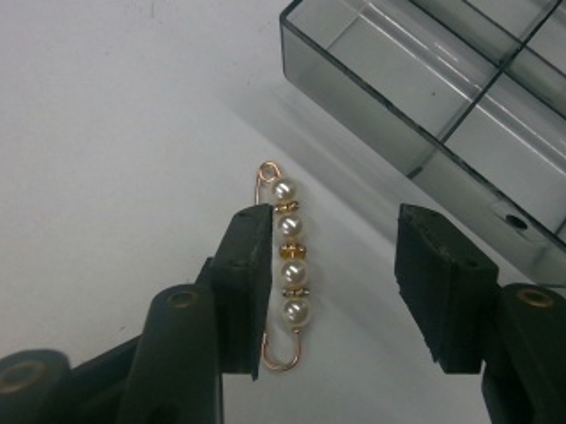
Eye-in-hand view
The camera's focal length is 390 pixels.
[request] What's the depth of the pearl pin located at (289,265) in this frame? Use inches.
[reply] Somewhere near 5.5 inches.
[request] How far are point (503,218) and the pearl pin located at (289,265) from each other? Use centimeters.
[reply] I get 7.2 centimeters.
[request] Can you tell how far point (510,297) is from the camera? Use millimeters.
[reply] The camera is 66 millimeters from point (510,297).
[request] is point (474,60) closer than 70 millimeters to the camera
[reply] no
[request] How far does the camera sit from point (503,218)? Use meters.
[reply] It's roughly 0.111 meters from the lens.
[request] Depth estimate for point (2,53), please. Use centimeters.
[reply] I'd estimate 16.2 centimeters.
